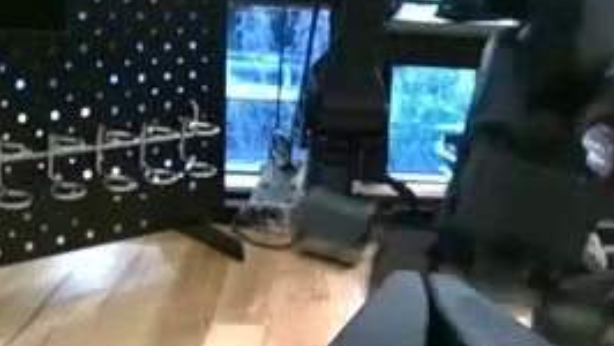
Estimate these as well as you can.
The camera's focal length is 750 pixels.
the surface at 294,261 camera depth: 67.6 centimeters
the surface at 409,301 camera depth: 9.3 centimeters
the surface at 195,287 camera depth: 61.5 centimeters
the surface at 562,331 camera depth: 30.7 centimeters
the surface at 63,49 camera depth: 56.2 centimeters
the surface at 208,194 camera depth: 66.7 centimeters
